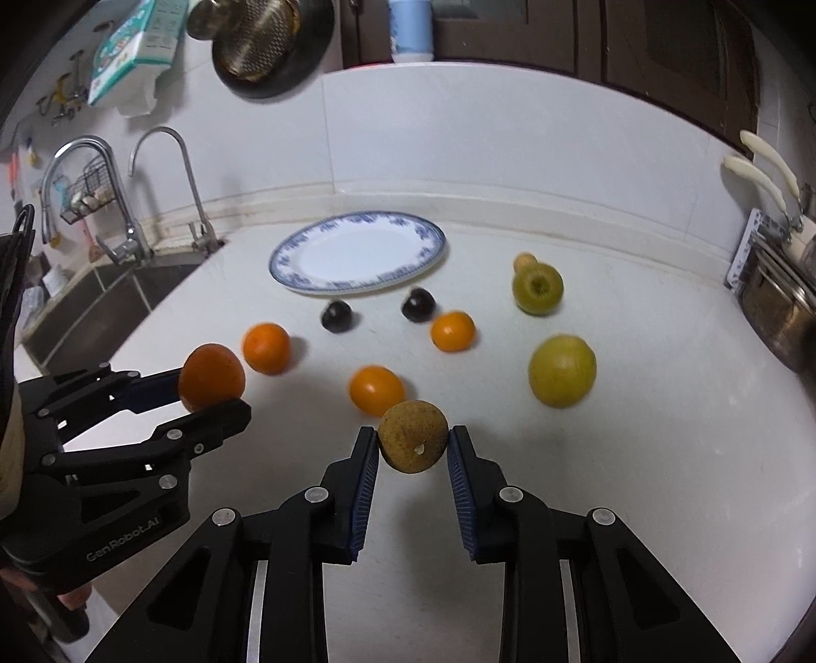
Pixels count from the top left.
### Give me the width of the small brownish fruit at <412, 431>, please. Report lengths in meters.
0.025

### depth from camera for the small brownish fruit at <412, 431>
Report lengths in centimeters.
10.8

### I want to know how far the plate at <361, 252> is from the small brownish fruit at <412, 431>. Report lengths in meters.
0.306

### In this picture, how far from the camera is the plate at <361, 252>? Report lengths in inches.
14.5

